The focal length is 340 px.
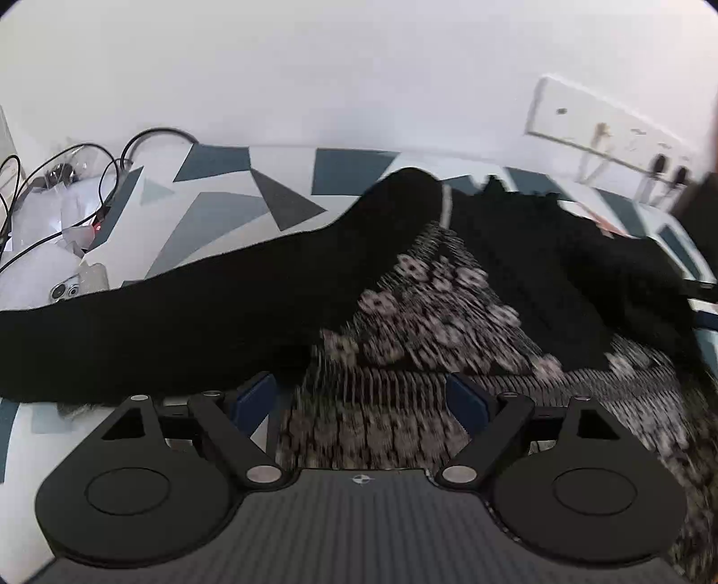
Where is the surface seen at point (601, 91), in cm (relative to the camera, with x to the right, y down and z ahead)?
(35.5, -30.3, 32.7)

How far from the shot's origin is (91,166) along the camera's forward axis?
0.385 meters

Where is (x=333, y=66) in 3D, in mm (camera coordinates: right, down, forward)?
(-34, -284, 342)

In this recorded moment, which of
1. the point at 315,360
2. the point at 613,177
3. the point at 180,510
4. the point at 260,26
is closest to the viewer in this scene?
the point at 180,510

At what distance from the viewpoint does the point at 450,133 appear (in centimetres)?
41.3

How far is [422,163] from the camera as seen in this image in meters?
0.415

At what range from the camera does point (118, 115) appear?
34.7 cm

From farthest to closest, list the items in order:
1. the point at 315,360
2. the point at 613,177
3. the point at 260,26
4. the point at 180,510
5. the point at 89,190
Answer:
the point at 613,177 > the point at 89,190 > the point at 260,26 > the point at 315,360 > the point at 180,510

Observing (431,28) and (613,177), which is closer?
(431,28)

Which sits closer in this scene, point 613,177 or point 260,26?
point 260,26

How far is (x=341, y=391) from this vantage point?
21.0 centimetres

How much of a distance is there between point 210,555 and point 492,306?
0.863 ft

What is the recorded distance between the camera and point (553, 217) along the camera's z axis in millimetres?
345

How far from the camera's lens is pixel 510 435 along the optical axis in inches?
2.88

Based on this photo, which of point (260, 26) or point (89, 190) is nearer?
point (260, 26)

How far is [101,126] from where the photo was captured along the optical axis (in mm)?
352

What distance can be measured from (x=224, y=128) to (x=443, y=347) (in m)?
0.400

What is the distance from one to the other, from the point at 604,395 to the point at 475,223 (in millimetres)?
206

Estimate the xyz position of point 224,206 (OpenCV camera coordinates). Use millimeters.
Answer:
(-148, -97, 334)

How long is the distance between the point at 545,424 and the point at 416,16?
1.380 feet

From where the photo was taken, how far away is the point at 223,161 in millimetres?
392

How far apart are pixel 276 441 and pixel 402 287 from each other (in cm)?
15.0

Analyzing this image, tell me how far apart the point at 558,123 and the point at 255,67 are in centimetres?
42.6
